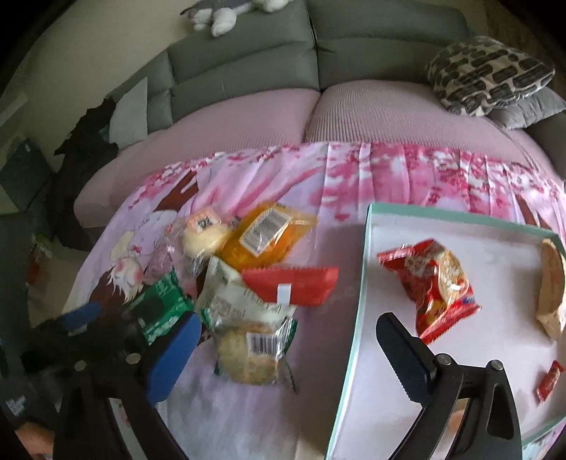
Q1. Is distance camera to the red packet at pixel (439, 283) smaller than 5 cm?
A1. No

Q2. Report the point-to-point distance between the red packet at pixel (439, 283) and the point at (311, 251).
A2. I'd say 12.8 cm.

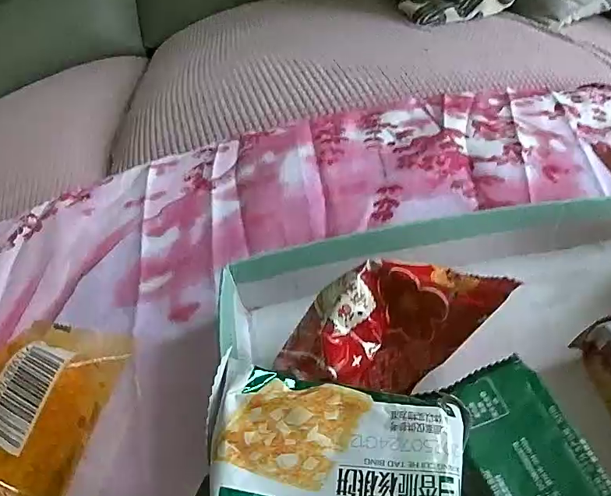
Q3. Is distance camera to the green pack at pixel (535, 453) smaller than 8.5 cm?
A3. No

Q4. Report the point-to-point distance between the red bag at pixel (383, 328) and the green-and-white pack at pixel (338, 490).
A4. I'd say 7.1 cm.

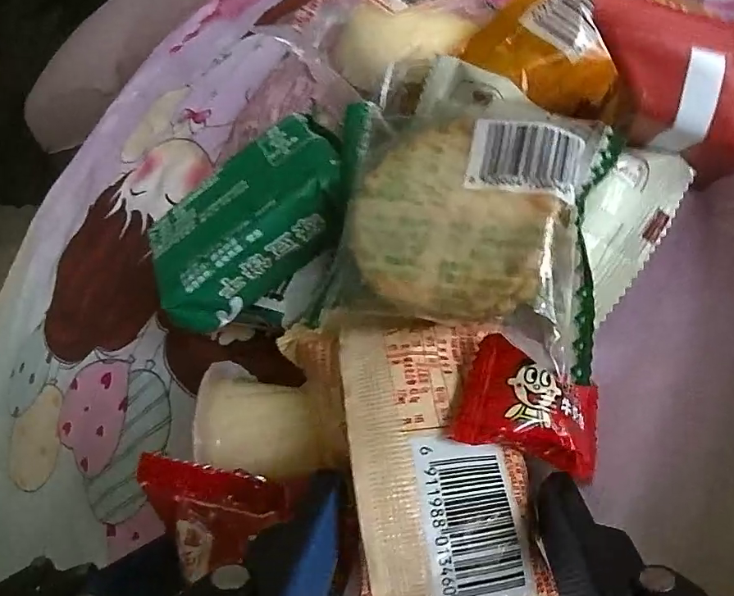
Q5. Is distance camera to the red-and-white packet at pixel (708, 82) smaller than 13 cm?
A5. Yes

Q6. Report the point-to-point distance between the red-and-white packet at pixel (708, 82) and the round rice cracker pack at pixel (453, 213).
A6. I'd say 6.3 cm.

